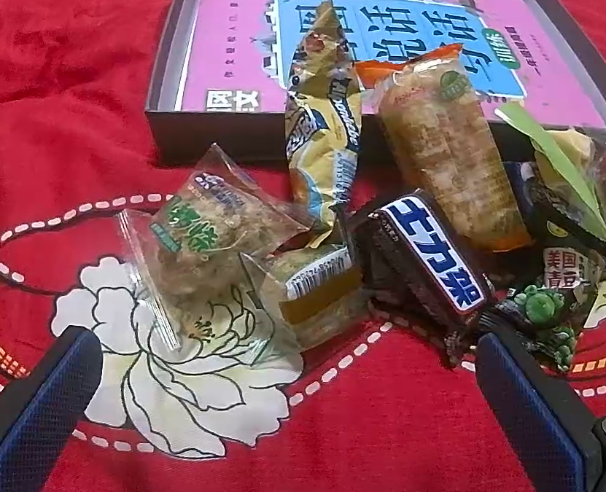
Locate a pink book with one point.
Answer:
(230, 31)

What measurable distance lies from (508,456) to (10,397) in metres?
0.173

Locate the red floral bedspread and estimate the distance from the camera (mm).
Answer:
(11, 82), 252 mm

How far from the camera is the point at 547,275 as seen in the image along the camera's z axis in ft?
0.600

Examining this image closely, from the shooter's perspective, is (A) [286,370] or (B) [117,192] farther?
(B) [117,192]

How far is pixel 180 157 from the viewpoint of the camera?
0.225 meters

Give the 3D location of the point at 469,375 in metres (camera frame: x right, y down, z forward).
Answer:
(0.071, 0.056, 0.177)

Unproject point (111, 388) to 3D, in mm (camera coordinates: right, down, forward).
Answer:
(-72, 56, 156)

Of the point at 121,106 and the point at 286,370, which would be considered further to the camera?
the point at 121,106

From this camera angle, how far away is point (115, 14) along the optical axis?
0.935ft

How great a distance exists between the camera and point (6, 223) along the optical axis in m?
0.182

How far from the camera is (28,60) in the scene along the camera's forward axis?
0.258 metres

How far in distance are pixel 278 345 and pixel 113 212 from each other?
0.098 meters

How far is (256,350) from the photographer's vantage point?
0.176m

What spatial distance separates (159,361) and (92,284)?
0.146 feet

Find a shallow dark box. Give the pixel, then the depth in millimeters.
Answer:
(165, 53), 236 millimeters

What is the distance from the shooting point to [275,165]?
0.225m

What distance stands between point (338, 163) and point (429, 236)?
4.8cm

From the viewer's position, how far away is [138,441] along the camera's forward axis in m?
0.149

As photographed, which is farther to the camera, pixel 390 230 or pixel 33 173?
pixel 33 173
